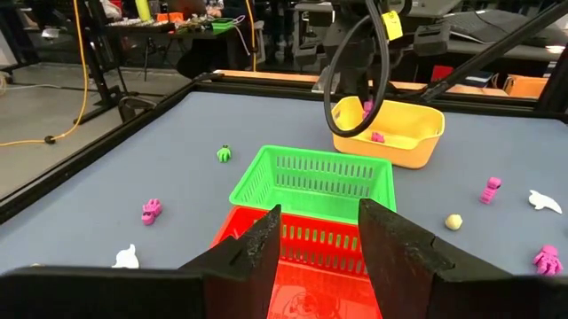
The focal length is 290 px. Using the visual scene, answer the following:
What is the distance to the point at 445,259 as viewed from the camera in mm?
61

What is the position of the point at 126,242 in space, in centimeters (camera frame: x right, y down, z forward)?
(-17.1, 8.5, 30.4)

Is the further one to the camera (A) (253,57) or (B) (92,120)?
(B) (92,120)

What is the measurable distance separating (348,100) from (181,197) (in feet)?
0.976

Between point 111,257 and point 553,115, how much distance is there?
0.728m

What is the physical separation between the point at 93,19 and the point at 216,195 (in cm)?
221.9

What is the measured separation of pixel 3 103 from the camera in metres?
2.958

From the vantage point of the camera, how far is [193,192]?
1.221 feet

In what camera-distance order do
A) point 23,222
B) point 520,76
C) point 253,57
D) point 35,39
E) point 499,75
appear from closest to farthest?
point 23,222 → point 520,76 → point 499,75 → point 253,57 → point 35,39

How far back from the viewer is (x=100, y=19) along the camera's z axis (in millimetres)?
1929

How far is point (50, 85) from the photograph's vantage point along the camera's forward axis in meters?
3.382

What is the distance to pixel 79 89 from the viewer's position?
329.5 cm

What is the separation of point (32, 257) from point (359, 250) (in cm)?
32.5

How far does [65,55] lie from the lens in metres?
3.551

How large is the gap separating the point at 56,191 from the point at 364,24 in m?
0.430

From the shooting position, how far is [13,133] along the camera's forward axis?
7.848 feet

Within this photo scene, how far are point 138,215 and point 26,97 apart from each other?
3917mm

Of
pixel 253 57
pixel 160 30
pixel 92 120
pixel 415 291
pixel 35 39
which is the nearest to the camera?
pixel 415 291

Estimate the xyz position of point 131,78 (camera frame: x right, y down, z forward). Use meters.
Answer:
(-1.899, -1.033, 3.500)

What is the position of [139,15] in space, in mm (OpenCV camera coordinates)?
(-1116, -1119, 2164)

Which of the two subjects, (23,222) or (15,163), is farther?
(15,163)

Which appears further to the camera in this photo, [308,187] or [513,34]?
[513,34]

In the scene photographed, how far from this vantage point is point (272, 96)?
638 mm
